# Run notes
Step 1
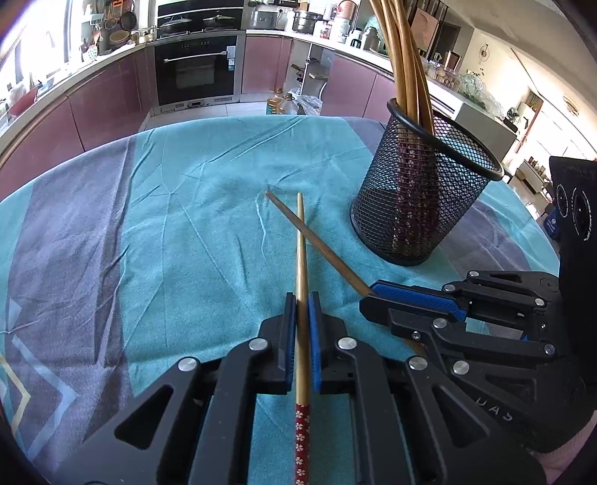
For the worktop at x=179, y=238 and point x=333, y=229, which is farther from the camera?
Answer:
point x=333, y=229
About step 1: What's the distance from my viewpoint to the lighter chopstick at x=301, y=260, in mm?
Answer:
141 millimetres
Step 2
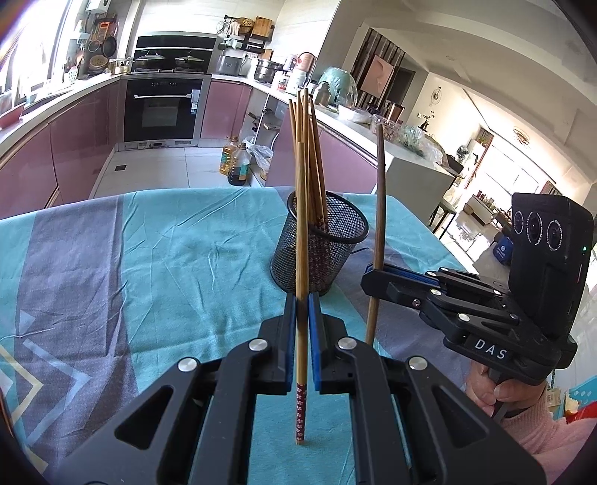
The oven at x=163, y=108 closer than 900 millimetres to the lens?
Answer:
no
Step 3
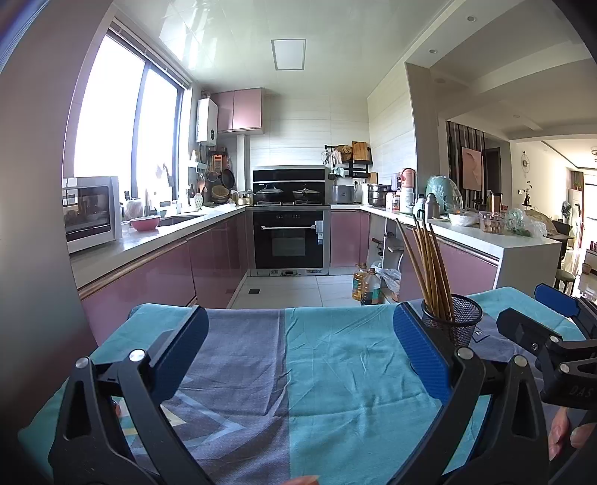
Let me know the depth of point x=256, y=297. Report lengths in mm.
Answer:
2103 millimetres
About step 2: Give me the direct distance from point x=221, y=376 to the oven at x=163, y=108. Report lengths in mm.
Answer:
2426 millimetres
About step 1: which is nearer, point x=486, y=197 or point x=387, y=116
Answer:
point x=486, y=197
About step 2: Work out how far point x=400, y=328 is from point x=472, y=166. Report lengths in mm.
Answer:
6932 millimetres
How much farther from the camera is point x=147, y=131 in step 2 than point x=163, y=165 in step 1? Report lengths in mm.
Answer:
1535 millimetres
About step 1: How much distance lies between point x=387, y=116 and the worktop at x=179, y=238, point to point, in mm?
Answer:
900 millimetres
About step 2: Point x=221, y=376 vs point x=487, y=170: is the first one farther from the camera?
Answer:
no
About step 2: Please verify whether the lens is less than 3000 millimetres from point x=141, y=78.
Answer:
yes
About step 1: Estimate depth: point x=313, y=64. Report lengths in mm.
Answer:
1268 millimetres
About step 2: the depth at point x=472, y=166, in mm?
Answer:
4851 millimetres
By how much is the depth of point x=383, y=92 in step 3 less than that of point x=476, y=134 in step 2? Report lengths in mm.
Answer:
2623 millimetres
